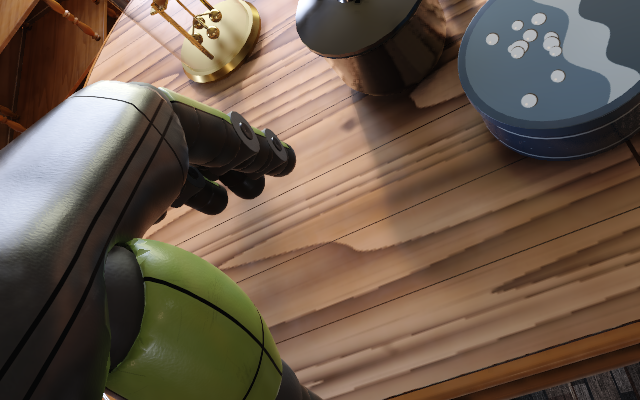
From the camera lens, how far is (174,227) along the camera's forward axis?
2.655 ft

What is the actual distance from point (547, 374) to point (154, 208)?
0.489 meters

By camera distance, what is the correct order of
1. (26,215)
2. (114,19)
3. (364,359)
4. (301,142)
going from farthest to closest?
1. (114,19)
2. (301,142)
3. (364,359)
4. (26,215)

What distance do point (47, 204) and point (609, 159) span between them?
55.8cm

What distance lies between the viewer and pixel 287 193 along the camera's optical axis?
2.387ft

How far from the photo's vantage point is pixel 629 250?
50.2 cm

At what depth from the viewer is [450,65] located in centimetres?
67.7

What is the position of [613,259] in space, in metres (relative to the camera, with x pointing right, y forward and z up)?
(0.266, 0.506, -0.054)

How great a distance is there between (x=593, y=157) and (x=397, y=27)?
239 mm

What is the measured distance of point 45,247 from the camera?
0.270 feet

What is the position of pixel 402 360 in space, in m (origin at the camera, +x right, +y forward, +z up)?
(0.084, 0.567, -0.163)

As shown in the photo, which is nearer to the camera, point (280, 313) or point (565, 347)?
point (565, 347)

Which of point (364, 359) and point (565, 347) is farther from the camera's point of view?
point (364, 359)

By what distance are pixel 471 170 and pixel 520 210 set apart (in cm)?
7.2

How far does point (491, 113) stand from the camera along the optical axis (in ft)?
1.770

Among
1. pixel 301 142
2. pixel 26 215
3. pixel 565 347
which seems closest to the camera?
pixel 26 215

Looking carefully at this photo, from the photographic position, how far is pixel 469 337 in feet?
1.780

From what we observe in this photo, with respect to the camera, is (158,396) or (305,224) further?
(305,224)

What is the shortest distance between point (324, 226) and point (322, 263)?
0.154 ft

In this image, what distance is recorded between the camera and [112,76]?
41.40 inches

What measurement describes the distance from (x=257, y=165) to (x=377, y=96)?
543mm

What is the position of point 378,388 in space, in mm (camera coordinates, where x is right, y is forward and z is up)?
(60, 568, -192)

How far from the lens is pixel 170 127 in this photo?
12.9 centimetres
